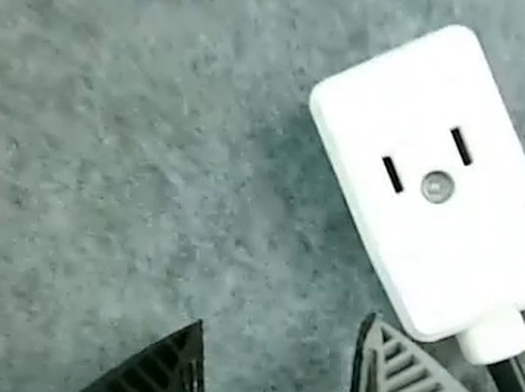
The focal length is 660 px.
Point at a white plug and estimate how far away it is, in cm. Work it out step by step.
Location: (427, 153)
Opposite edges: (385, 53), (508, 357)
Span in the image = sqrt((508 - 385)^2 + (357 - 53)^2) = 328 px
Physical span: about 5.6 cm
Depth = focal length * physical span / span in the image = 660 * 5.6 / 328 = 11.3 cm
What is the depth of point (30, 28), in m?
0.147
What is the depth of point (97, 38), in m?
0.143
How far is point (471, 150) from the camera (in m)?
0.108
